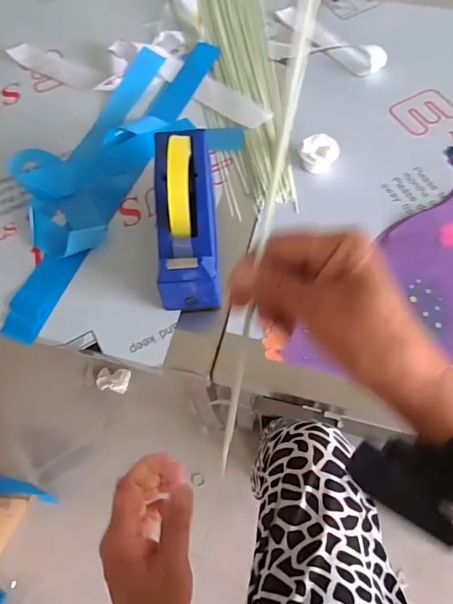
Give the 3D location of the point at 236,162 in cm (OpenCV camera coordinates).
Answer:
(1.5, -19.9, 63.0)

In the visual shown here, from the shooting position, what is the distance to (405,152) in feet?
2.063

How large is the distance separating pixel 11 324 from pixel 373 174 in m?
0.517

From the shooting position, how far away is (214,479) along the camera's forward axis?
2.860ft

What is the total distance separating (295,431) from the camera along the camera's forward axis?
0.452 meters

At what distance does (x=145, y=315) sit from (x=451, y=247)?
0.391m

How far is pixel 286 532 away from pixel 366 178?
46.2 cm

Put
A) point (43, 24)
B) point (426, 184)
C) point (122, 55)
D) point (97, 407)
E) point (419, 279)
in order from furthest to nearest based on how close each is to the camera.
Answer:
point (97, 407)
point (43, 24)
point (122, 55)
point (426, 184)
point (419, 279)

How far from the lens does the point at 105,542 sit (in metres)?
0.303

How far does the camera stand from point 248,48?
2.408ft

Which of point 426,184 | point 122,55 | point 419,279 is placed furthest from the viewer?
point 122,55

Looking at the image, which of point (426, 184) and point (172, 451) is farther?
point (172, 451)

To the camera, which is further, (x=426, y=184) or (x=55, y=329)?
(x=426, y=184)

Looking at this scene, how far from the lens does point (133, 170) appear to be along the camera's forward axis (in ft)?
2.071

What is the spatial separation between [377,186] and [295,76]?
0.441 m

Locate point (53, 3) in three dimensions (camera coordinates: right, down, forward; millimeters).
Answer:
(-314, -543, 811)

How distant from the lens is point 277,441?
1.542 ft

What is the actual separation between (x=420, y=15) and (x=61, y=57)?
62.8cm

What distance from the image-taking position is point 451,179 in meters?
0.607

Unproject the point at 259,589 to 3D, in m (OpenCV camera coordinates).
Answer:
(0.029, 0.259, 0.387)

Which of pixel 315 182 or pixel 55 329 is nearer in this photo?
pixel 55 329

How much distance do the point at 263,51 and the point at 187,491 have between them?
2.276 ft

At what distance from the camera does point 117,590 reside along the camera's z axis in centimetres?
29.1
